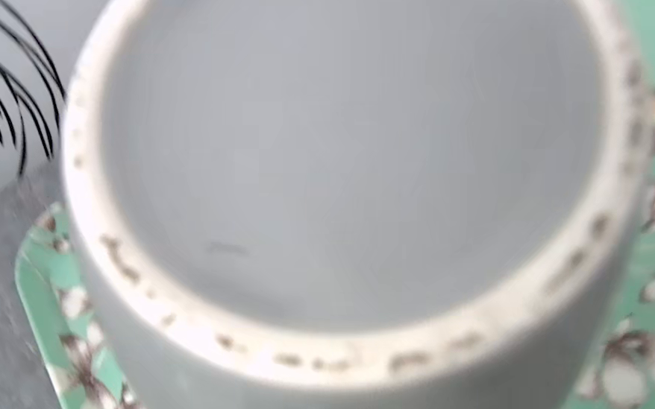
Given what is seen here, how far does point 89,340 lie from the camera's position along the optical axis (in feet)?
0.86

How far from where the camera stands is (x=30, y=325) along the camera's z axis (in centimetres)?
28.0

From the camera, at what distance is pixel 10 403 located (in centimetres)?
25.0

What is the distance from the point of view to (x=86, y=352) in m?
0.26

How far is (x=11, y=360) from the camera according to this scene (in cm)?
26.7

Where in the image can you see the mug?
(348, 150)

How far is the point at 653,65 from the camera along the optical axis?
0.31 m

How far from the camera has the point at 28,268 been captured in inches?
11.39

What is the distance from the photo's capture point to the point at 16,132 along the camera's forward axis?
418mm
